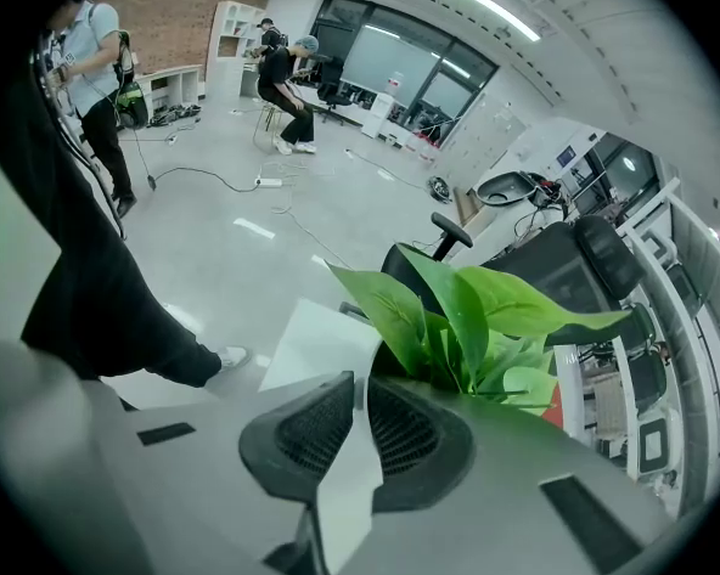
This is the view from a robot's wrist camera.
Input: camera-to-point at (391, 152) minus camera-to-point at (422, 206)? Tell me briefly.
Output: Roughly 65.3 cm farther from the camera.
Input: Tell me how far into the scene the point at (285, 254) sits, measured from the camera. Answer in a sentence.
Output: I'd estimate 111.4 cm.
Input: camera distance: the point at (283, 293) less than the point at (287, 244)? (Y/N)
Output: Y
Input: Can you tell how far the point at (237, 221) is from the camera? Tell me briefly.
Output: Depth: 108.8 cm.
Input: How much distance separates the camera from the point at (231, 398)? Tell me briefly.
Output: Close to 65.5 cm.
